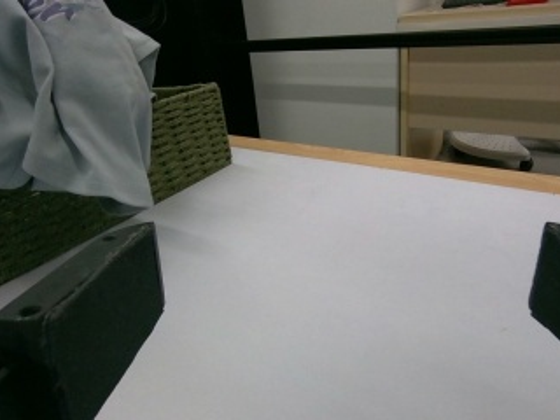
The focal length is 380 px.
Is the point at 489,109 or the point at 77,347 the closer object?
the point at 77,347

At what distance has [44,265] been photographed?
40.0 cm

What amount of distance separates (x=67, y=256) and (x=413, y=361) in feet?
1.15

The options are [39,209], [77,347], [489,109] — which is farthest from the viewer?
[489,109]

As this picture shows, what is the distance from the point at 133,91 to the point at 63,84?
54 millimetres

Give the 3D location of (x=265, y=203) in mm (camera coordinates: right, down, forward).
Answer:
(-16, -7, 451)

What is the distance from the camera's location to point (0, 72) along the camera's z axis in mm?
315

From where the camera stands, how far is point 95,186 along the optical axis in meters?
0.32

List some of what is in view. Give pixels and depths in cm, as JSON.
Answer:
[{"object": "cloth", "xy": [53, 105], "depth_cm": 31.6}]

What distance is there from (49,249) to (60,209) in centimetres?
4.2

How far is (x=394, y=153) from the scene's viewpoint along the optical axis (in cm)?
161.7

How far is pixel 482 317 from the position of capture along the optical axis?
0.827 feet

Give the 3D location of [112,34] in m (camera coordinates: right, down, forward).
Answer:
(-0.149, -0.158, 0.352)

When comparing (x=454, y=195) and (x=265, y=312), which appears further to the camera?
(x=454, y=195)

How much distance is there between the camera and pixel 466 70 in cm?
132.3

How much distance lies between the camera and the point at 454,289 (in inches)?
11.06

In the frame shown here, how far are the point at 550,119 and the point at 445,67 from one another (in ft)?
1.33

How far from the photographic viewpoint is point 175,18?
5.000 feet
